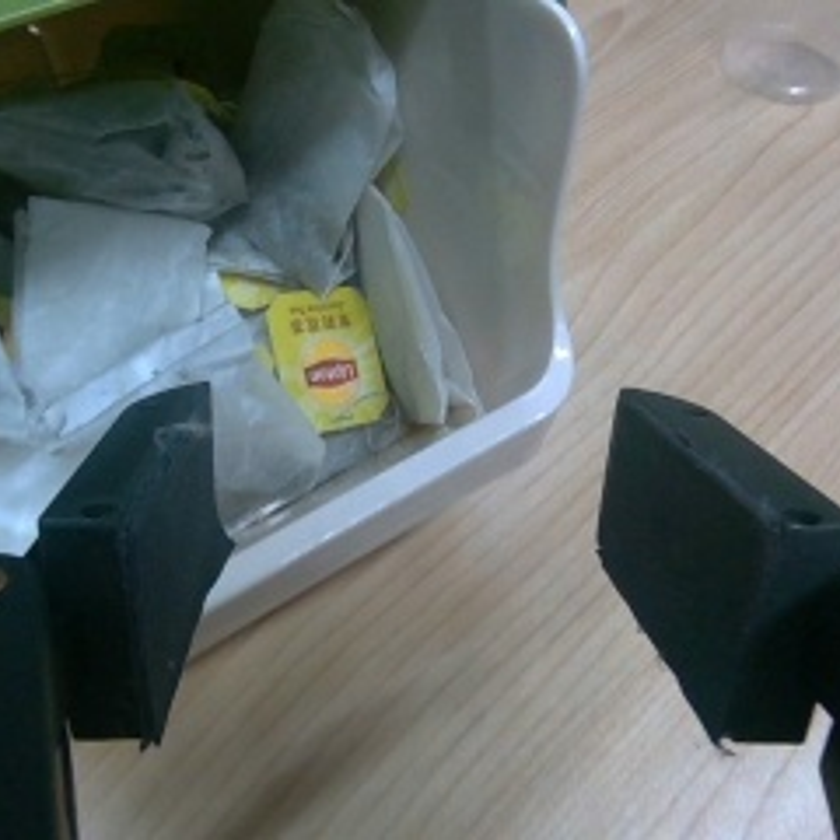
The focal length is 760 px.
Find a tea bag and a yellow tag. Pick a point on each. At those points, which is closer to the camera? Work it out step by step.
Tea bag: at (117, 145), depth ≈ 15.2 cm
Yellow tag: at (330, 372), depth ≈ 18.0 cm
Comparison: 15.2 < 18.0
Closer: tea bag
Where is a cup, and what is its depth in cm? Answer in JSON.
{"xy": [799, 43], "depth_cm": 27.9}
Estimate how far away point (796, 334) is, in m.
0.231
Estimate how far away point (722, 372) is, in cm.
22.4
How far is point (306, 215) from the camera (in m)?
0.170
